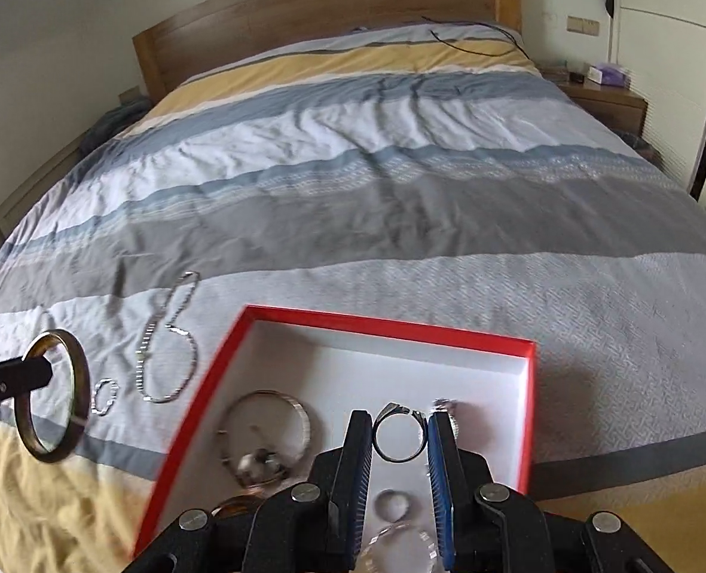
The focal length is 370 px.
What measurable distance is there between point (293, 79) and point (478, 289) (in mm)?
1131

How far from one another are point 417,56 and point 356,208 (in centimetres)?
97.9

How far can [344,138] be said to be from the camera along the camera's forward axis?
1.877 feet

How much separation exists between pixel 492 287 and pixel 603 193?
0.742 feet

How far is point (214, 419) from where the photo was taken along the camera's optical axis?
232 mm

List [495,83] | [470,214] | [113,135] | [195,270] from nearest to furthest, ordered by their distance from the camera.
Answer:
[470,214]
[195,270]
[495,83]
[113,135]

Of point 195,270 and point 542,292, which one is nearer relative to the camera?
point 542,292

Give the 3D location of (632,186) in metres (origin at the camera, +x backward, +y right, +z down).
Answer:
(-0.355, 0.343, -0.140)

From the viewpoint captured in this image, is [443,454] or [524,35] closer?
[443,454]

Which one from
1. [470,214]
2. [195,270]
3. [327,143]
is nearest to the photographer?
[470,214]

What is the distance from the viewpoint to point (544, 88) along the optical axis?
0.755 metres

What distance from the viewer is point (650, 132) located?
105.9 centimetres

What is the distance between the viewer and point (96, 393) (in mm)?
289

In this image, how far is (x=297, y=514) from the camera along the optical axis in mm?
64

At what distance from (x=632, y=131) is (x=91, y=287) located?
1789mm

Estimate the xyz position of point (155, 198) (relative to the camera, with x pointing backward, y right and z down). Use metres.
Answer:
(-0.577, -0.352, -0.162)

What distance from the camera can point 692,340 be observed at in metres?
0.192

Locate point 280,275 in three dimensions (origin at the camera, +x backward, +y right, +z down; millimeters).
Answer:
(-335, -67, -11)

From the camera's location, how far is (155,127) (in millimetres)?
1166

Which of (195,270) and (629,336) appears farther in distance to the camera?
(195,270)

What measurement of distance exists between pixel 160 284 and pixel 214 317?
119mm

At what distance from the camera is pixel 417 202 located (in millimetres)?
379

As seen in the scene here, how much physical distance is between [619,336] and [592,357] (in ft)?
0.108
